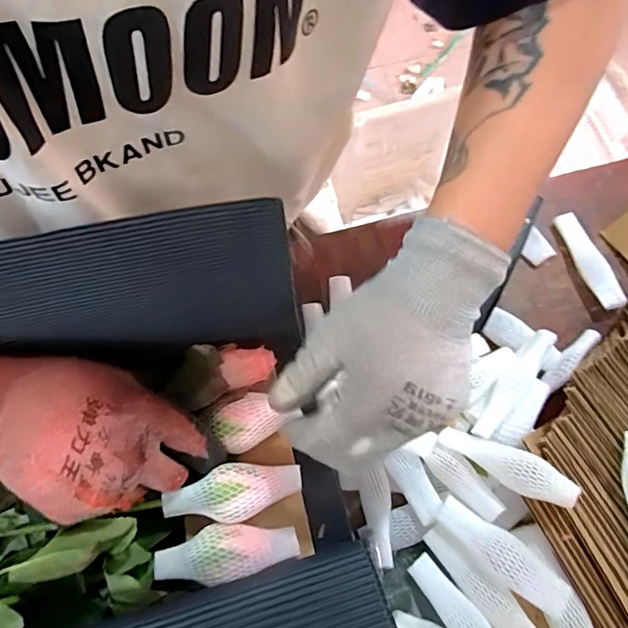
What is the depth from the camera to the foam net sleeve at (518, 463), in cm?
33.5
